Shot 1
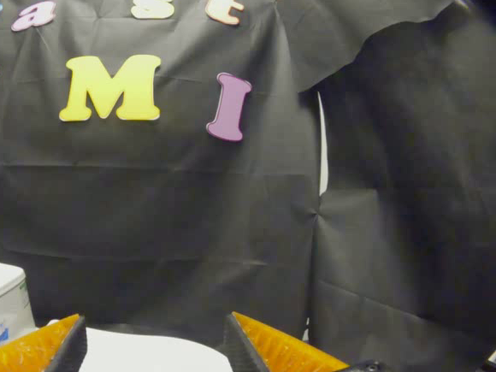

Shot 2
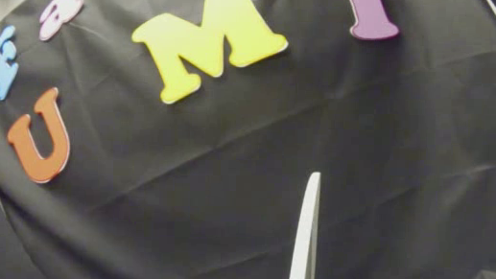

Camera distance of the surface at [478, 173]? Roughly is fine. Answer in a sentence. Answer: The camera is separated from the surface at [478, 173] by 30 inches.
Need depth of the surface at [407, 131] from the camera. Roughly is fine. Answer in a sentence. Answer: The distance between the lens and the surface at [407, 131] is 32 inches.
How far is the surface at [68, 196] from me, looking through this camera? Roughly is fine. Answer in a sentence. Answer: From the look of it, the surface at [68, 196] is 39 inches from the camera.
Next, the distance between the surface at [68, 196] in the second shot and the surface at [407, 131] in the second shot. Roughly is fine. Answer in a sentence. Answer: A string stretched from the surface at [68, 196] in the second shot to the surface at [407, 131] in the second shot would measure 46 inches.
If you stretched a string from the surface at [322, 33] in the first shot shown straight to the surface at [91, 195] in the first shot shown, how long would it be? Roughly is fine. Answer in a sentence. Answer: Measured in 3D, the distance from the surface at [322, 33] in the first shot shown to the surface at [91, 195] in the first shot shown is 44 inches.
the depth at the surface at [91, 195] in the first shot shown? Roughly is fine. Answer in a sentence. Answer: The surface at [91, 195] in the first shot shown lies at roughly 35 inches from the camera.
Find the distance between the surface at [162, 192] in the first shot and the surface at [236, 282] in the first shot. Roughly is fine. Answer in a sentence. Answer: The direct distance between the surface at [162, 192] in the first shot and the surface at [236, 282] in the first shot works out to 20 inches.
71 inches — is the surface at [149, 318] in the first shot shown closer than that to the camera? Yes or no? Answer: yes
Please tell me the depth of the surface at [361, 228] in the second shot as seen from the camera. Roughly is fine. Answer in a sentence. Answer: The surface at [361, 228] in the second shot sits 34 inches from the camera.
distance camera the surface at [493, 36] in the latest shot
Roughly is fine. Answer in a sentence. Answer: The distance between the lens and the surface at [493, 36] in the latest shot is 27 inches.
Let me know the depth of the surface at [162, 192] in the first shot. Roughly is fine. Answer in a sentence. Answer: The scene depth at the surface at [162, 192] in the first shot is 38 inches.
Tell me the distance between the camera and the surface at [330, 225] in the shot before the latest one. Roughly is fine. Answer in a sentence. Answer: From where the picture was taken, the surface at [330, 225] in the shot before the latest one is about 40 inches away.
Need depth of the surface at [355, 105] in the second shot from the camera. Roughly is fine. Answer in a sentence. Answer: The depth of the surface at [355, 105] in the second shot is 33 inches.
